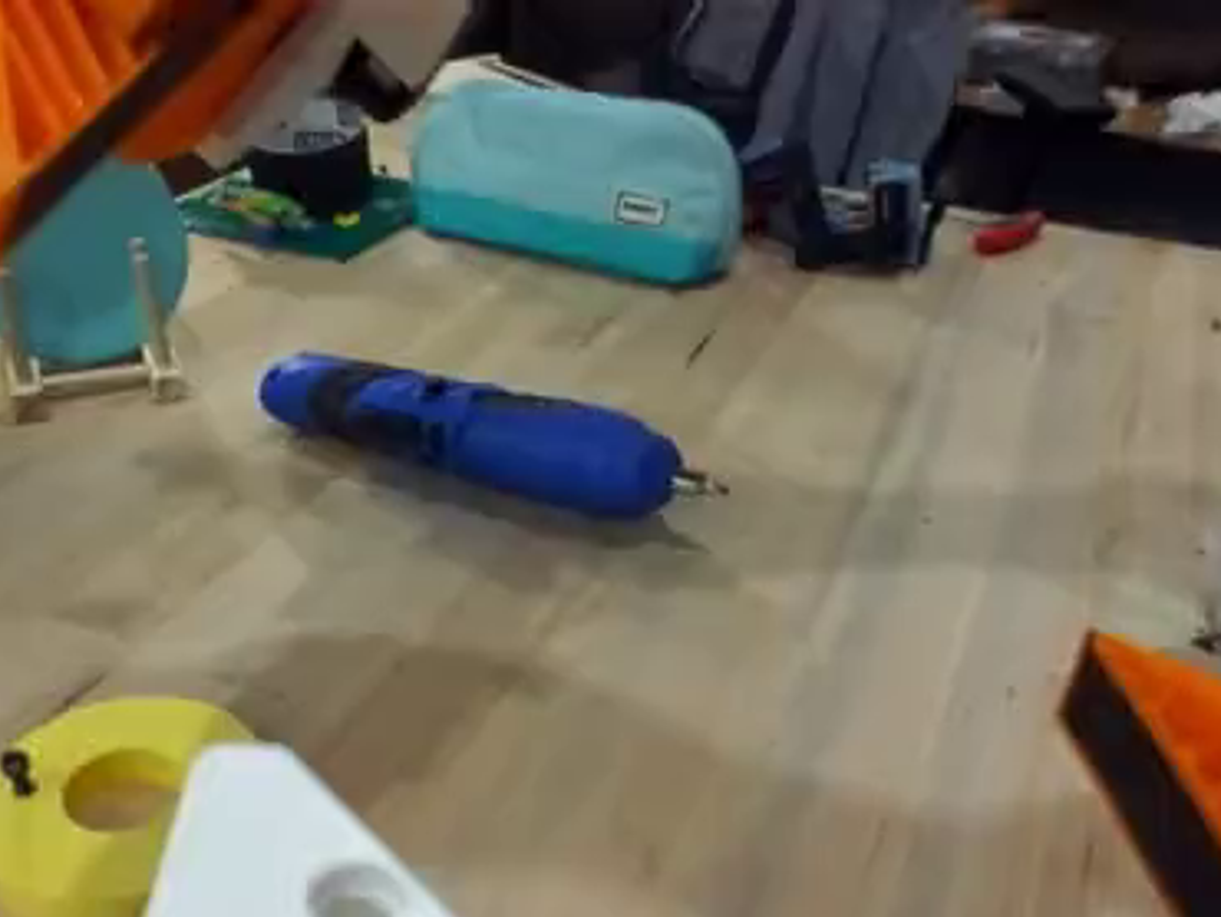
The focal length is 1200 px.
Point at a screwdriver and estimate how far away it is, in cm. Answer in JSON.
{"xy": [466, 437], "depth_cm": 53.1}
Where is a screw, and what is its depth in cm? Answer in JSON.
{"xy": [14, 770], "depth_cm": 36.4}
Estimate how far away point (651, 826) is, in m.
0.387
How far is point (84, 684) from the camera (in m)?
0.436
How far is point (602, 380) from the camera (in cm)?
64.9
